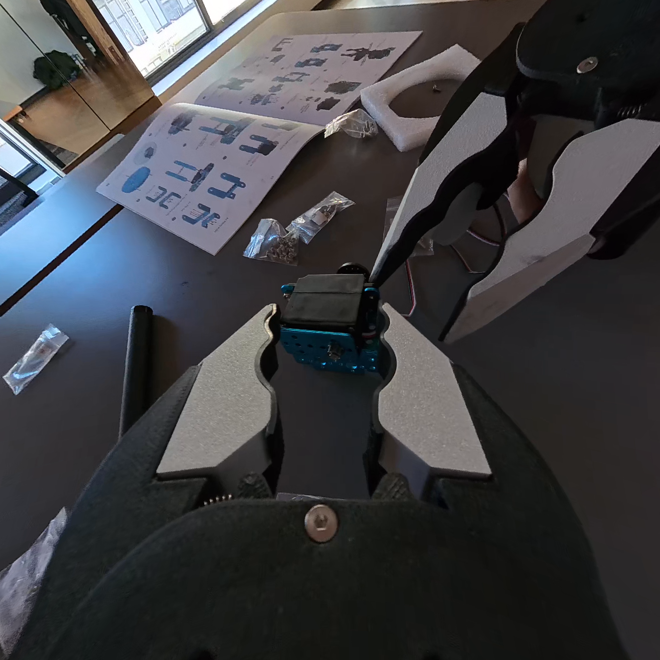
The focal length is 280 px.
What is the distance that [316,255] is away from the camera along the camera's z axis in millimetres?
243

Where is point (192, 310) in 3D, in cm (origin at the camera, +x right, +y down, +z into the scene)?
(-12.4, -1.8, 24.9)

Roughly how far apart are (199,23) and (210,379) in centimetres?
435.7

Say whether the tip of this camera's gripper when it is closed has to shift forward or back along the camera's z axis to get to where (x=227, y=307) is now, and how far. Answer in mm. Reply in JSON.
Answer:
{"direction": "forward", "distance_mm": 88}

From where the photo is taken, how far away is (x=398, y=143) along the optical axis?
0.271 metres

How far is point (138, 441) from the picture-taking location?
2.71 inches

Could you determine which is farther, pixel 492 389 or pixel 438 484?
pixel 492 389

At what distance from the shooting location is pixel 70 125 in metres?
1.990

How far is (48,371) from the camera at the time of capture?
25.7cm

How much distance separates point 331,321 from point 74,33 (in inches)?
119.90

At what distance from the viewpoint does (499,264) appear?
0.113m

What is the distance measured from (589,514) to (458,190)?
0.168 m

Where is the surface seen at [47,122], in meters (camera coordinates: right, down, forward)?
(-1.950, -1.437, 1.915)

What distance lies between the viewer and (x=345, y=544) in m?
0.047

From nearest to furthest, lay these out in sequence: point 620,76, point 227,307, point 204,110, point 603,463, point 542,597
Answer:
1. point 542,597
2. point 620,76
3. point 603,463
4. point 227,307
5. point 204,110

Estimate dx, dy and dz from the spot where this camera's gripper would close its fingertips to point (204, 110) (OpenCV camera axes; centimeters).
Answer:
(-17.7, -29.6, 24.0)

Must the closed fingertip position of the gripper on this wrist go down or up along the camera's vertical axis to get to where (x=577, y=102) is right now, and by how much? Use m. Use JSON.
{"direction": "up", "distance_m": 0.080}

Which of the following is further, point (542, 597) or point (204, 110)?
point (204, 110)

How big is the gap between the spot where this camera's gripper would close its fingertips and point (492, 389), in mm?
109

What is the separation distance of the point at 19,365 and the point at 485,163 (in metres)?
0.416

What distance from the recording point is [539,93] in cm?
12.0

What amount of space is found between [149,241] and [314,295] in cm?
26.4

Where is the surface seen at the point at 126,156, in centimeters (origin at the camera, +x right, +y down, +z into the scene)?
(-30.2, -25.7, 41.0)

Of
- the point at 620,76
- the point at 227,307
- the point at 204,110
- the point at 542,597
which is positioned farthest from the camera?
the point at 204,110

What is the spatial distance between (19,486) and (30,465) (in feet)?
0.046

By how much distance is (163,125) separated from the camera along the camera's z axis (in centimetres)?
40.4
